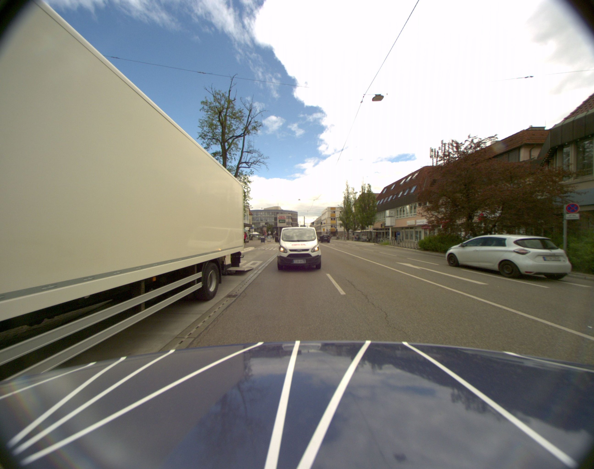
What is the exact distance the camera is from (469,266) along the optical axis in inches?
349

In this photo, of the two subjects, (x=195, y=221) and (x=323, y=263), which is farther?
(x=323, y=263)

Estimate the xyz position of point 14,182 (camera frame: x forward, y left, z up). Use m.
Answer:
(1.54, 2.09, 0.40)

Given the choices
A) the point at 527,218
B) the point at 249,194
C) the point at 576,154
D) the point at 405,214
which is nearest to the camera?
the point at 527,218

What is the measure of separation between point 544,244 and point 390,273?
4563 millimetres

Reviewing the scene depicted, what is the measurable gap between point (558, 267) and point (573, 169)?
12011 mm

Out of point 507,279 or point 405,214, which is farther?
point 405,214

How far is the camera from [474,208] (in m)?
14.0

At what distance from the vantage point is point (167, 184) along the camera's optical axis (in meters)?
3.36

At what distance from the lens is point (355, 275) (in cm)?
851

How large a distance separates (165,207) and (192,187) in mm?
976

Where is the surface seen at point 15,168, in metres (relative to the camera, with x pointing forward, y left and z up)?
(1.55, 2.10, 0.51)

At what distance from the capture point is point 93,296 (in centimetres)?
208

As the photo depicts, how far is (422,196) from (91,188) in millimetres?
18653

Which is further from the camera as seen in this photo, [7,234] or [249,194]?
[249,194]

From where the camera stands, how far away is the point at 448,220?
18.0m

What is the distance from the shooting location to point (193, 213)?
4.13m

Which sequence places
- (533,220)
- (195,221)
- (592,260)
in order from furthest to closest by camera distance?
(533,220) → (592,260) → (195,221)

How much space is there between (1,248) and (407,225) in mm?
42909

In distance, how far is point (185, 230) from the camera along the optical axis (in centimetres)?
385

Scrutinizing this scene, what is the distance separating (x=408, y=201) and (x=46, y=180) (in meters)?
41.9

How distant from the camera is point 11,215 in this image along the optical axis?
1528 mm

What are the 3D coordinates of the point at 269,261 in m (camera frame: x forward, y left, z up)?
(13.52, 1.83, -1.58)
